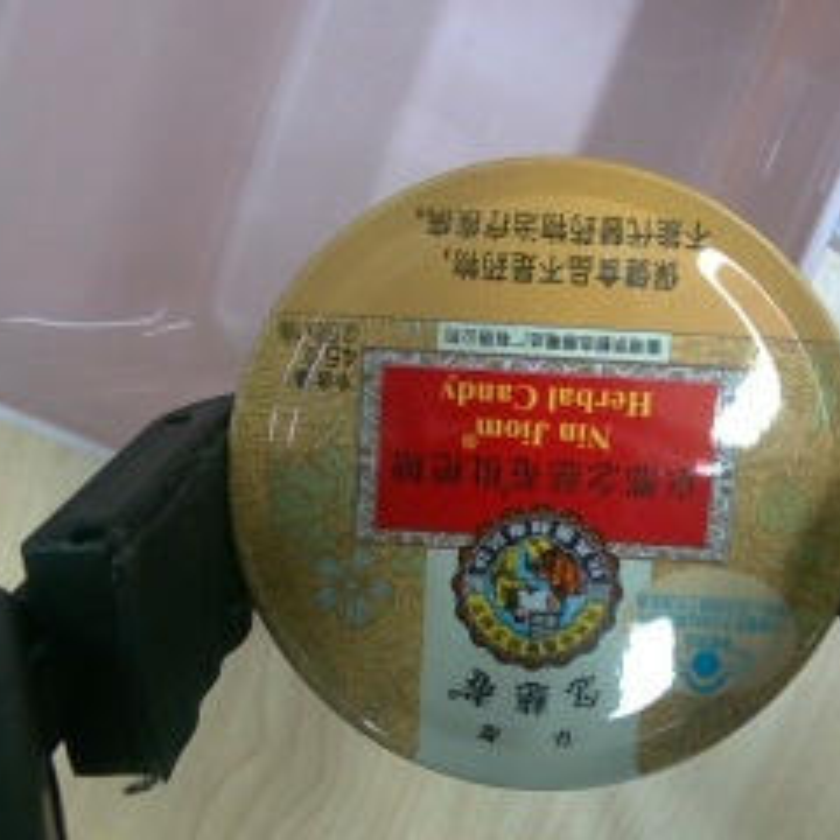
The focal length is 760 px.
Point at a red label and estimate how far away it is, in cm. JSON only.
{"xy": [502, 439], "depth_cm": 8.1}
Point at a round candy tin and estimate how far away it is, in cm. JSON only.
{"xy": [551, 435], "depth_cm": 8.1}
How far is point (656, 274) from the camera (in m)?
0.08
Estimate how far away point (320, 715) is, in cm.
27.6
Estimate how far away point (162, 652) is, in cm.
7.1
